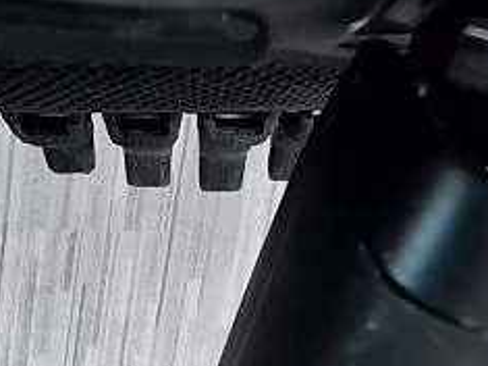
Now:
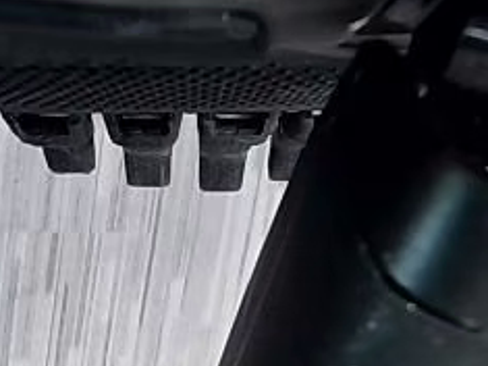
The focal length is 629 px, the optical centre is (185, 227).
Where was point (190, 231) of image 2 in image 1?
[206, 232]
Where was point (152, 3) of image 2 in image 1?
on the gripper
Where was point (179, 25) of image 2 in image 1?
on the gripper
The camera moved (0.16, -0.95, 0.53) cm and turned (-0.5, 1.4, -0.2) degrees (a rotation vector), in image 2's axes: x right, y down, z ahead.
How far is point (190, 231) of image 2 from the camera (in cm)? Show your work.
Same point in image 1: (206, 232)
Lens distortion: small
Without the rotation = (206, 232) rotated by (0.5, -1.4, 0.2) degrees = (191, 227)
Shift in y = 227 − 231 = -4 px, too small to triangulate
Depth ≈ 110.9 cm
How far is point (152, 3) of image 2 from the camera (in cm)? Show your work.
Same point in image 1: it moves with the camera, so can't triangulate
Depth ≈ 6.0 cm
